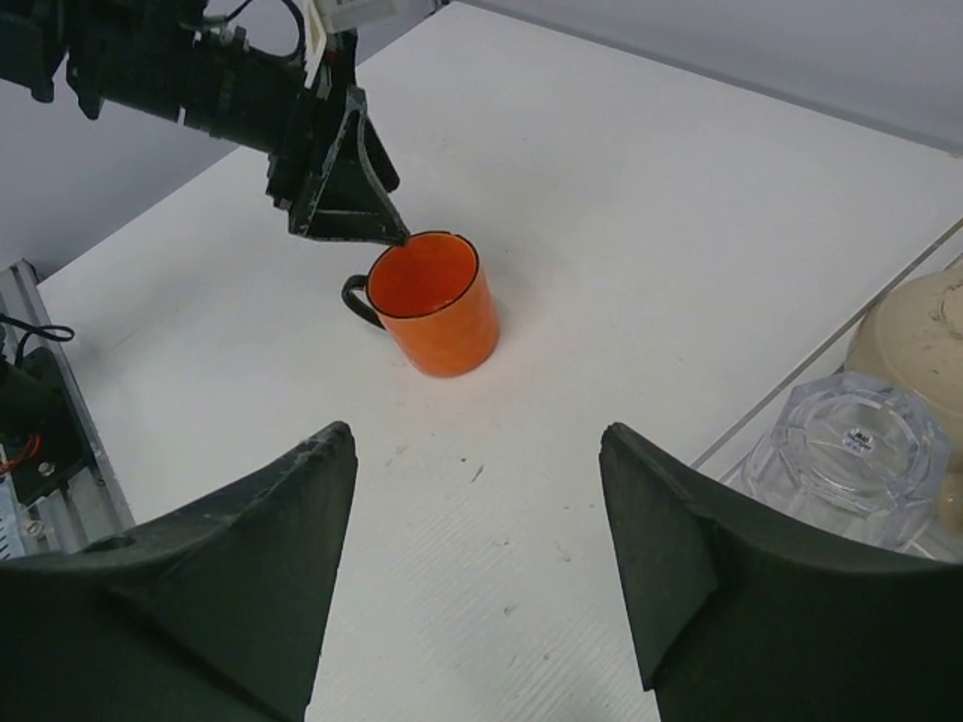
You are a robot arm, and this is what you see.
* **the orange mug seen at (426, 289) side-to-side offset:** Left: 4.6 centimetres.
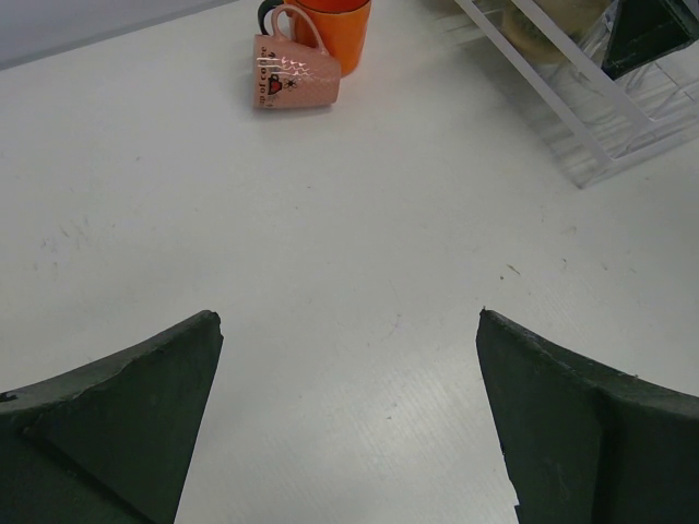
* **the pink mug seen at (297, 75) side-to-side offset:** Left: 5.7 centimetres.
